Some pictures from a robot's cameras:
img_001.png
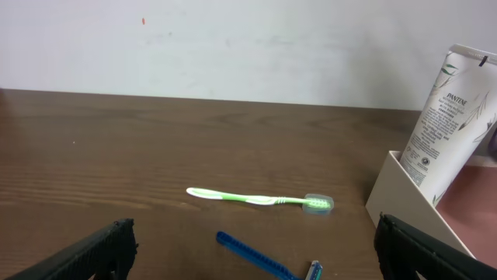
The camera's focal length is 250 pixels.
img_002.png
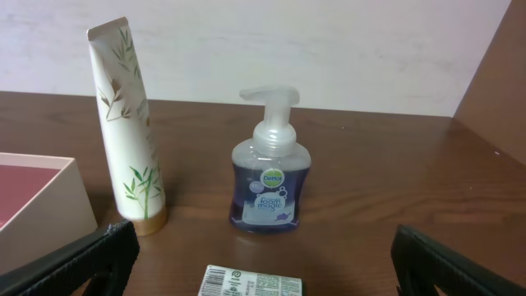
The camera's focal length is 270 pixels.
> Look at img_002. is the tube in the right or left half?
Left
